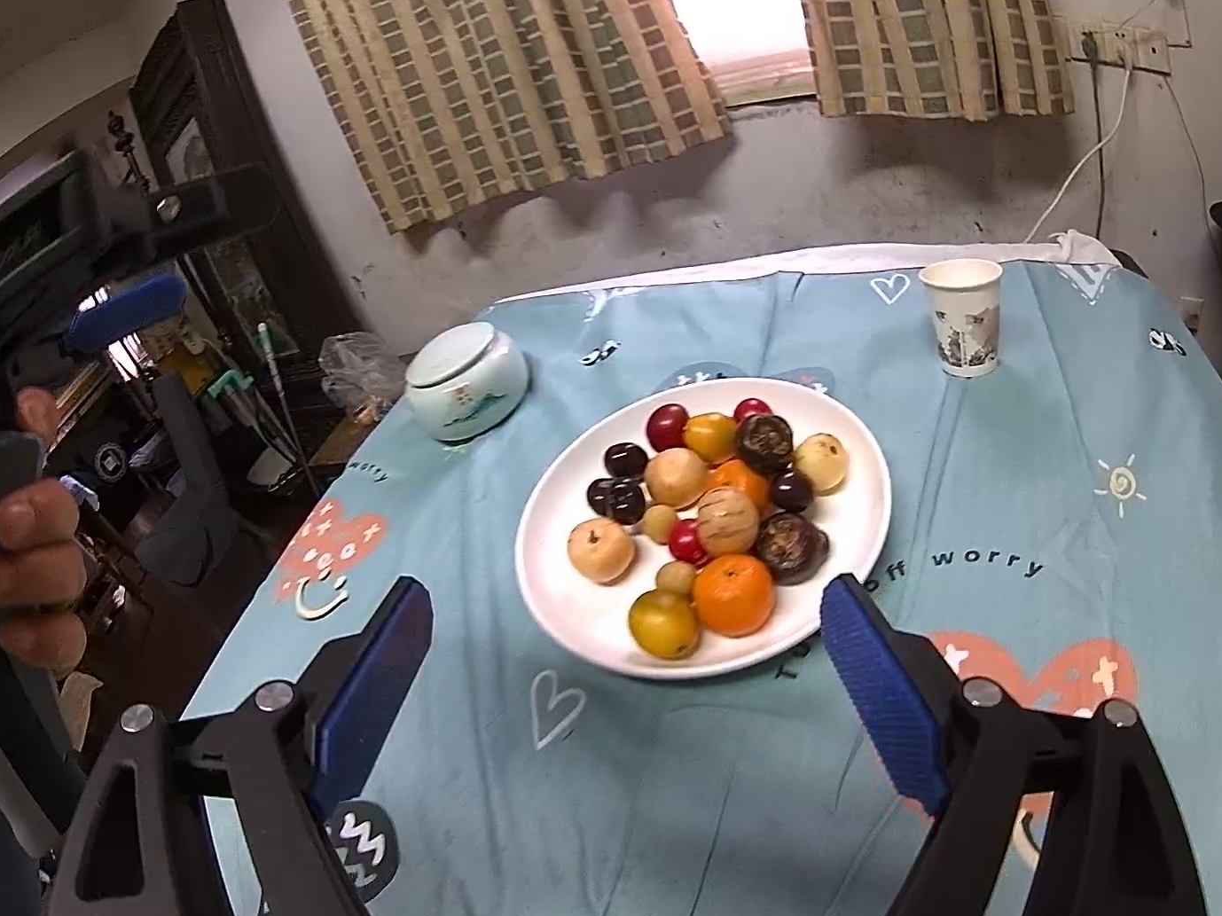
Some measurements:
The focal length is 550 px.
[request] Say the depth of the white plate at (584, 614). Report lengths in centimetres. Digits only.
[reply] 34.0
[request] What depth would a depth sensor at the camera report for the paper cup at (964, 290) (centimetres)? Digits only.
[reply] 34.2
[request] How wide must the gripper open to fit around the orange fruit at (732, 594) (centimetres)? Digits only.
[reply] 4.6
